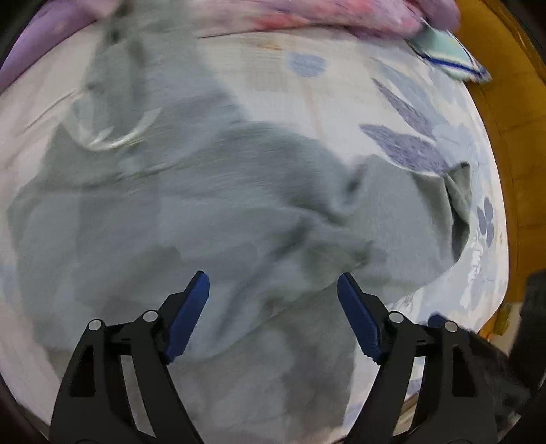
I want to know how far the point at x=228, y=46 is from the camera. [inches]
7.8
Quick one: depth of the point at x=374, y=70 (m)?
0.260
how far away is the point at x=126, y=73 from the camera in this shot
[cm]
14.9
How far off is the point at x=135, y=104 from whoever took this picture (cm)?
15.8
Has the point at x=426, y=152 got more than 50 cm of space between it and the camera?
No
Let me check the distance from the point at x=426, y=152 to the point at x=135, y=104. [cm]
42.0
